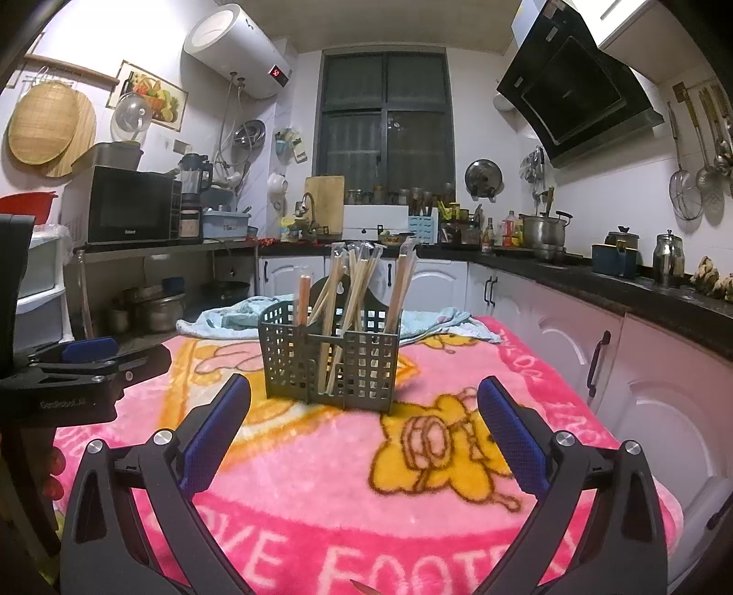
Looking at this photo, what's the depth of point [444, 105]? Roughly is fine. Maybe 1.9 m.
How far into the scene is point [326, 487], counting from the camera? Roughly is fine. Roughly 0.2 m from the viewpoint.
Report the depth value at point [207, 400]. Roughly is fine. 0.3 m or so.
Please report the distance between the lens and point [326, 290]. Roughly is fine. That's 0.4 m.
